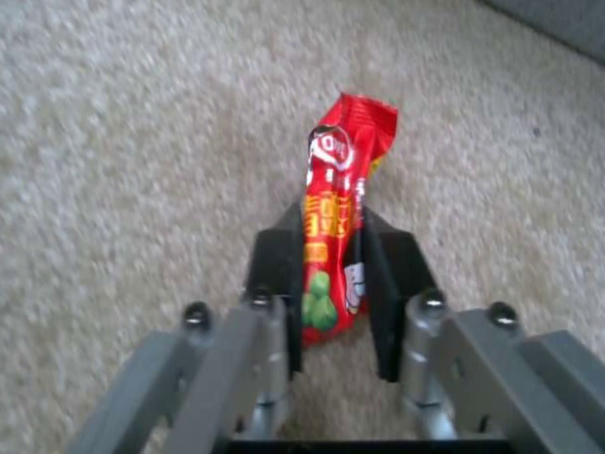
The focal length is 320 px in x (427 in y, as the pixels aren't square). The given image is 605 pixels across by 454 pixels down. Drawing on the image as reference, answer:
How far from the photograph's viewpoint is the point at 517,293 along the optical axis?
15.9 centimetres

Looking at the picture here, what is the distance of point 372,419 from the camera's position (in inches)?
4.92

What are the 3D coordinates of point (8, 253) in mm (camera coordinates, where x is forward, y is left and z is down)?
(107, 96, 7)

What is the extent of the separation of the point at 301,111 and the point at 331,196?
0.051 meters

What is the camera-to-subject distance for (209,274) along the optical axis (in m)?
0.122

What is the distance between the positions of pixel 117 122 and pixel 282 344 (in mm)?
98

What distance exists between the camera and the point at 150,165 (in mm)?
128

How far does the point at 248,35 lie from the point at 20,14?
0.092 m

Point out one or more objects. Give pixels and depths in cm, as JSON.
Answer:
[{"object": "red snack wrapper", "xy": [334, 215], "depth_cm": 11.7}]

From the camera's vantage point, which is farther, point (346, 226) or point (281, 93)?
point (281, 93)

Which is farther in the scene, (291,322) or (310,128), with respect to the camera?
(310,128)

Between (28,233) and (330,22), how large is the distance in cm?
15.4

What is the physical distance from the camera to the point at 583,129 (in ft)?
0.703

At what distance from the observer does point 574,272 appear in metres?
0.174

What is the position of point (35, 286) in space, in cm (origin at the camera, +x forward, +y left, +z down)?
(10.6, 8.7, 1.5)

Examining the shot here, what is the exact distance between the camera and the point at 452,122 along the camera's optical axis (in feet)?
0.596

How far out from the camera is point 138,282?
0.377 ft

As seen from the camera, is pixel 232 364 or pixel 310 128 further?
pixel 310 128
